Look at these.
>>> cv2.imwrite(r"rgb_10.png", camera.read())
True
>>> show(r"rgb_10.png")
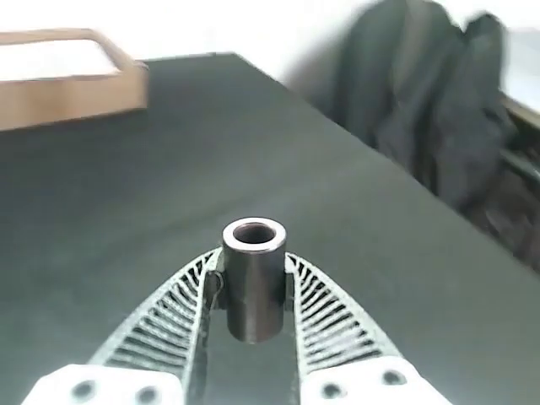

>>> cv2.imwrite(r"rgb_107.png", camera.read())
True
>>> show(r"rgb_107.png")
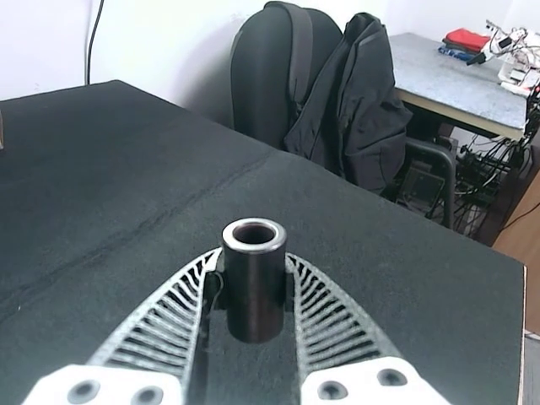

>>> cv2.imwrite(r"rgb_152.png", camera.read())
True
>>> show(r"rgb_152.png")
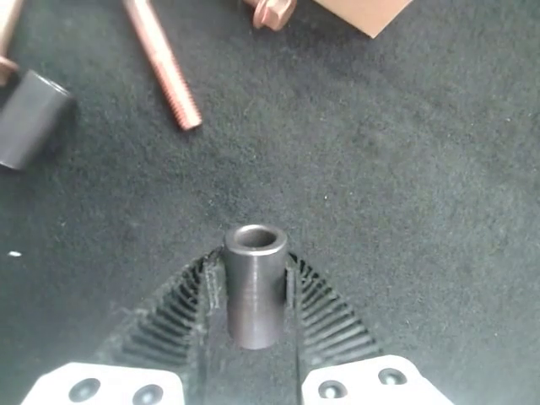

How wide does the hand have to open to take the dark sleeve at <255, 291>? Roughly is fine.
2 cm
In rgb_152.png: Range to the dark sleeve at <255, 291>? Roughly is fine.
11 cm
